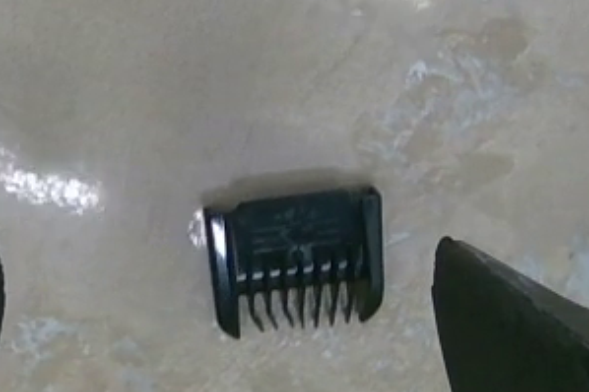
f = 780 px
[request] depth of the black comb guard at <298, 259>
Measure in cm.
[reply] I'd say 21.5 centimetres.
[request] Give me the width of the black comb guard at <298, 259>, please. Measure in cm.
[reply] Close to 4.7 centimetres.
